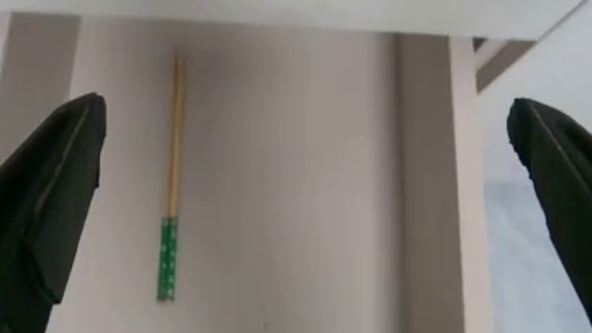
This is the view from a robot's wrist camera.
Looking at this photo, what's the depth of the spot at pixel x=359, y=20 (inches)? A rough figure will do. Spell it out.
Thirteen inches.
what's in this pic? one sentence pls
A pair of chopsticks lying in a pale drawer, with dark gripper fingers at the left and right edges.
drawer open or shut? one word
Open
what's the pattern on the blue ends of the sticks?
The ends are green, not blue, with small white marks on them.
